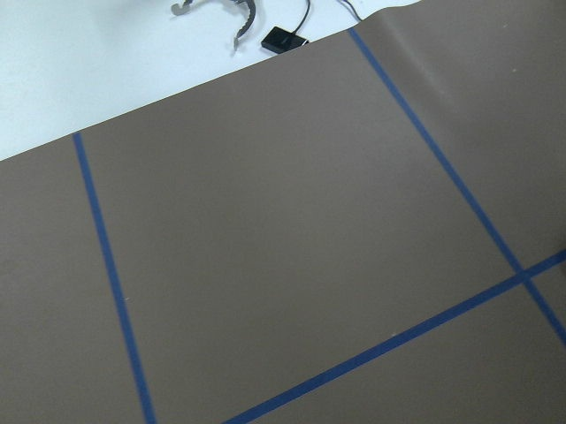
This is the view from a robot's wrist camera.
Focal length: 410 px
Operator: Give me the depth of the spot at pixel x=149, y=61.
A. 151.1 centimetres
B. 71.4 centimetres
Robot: B.
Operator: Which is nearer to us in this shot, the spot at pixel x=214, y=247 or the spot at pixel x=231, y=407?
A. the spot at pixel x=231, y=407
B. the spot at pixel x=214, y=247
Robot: A.
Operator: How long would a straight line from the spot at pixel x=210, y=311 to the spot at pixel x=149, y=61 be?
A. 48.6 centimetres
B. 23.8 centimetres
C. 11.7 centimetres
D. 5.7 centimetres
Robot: A.
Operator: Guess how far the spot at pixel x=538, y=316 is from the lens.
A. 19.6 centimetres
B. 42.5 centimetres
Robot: B.
